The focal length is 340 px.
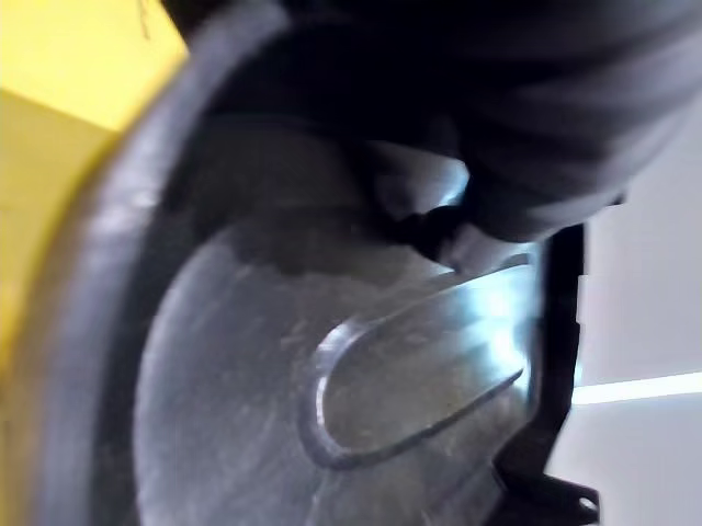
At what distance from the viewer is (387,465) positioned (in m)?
0.127

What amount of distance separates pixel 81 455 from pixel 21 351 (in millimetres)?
19

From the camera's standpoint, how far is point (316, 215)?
3.47 inches

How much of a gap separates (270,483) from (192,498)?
0.022m

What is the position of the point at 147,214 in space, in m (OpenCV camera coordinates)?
(-0.037, -0.012, 0.060)

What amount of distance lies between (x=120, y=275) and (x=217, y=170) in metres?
0.026

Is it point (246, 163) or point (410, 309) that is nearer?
point (246, 163)

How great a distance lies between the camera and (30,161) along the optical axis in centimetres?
11.3

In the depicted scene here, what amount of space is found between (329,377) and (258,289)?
38 millimetres

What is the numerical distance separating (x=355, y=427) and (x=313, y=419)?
1.9cm

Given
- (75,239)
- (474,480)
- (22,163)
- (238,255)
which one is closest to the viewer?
(75,239)

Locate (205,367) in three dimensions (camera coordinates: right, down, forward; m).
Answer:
(-0.032, 0.018, 0.072)

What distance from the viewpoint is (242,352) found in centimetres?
8.0

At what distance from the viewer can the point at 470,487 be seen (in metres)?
0.170

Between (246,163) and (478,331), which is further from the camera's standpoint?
(478,331)

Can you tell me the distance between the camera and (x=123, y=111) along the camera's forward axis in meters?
0.146

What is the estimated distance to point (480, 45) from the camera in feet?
0.138

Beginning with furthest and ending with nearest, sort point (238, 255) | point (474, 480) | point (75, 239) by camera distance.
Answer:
1. point (474, 480)
2. point (238, 255)
3. point (75, 239)

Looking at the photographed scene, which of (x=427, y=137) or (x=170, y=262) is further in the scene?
(x=427, y=137)

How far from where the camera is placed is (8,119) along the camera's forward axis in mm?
110

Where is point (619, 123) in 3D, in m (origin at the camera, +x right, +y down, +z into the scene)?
(0.033, -0.020, 0.044)

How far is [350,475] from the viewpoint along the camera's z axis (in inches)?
4.33
